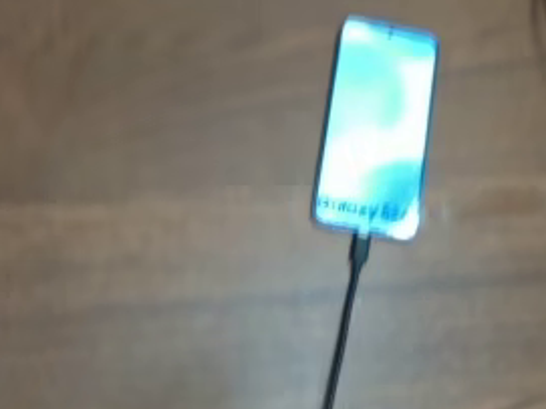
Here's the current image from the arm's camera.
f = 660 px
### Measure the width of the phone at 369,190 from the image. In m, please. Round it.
0.08 m

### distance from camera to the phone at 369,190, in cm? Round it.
46 cm

